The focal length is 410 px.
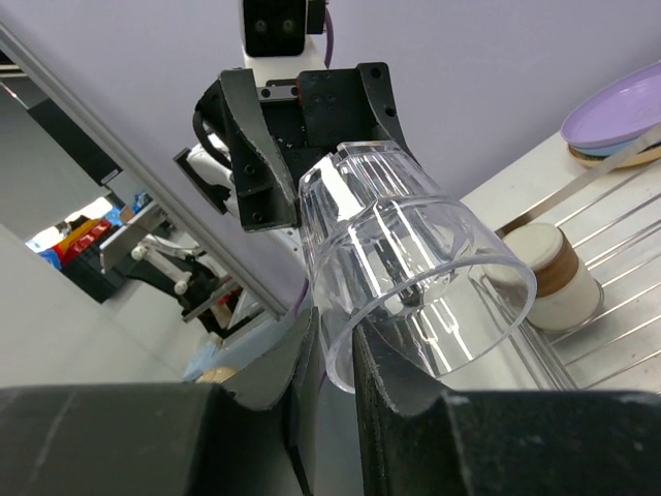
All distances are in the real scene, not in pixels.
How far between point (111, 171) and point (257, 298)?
1.590ft

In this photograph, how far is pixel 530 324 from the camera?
0.406 m

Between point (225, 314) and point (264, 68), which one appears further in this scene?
point (225, 314)

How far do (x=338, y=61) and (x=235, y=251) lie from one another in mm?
418

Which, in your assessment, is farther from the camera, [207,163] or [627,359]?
[207,163]

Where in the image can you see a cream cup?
[541, 272]

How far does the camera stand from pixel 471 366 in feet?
1.505

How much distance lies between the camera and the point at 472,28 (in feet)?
2.261

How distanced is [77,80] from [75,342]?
2.032 m

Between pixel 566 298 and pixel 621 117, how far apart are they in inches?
14.03

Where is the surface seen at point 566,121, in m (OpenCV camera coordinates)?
(0.339, -0.198, 0.599)

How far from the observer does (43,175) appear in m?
2.853

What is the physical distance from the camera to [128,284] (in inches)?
110.40

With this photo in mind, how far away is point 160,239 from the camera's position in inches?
58.82

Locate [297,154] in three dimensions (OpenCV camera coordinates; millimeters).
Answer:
(-26, -65, 263)

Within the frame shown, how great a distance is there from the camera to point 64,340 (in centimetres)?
222.5

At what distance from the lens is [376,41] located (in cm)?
70.2

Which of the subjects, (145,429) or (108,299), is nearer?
(145,429)
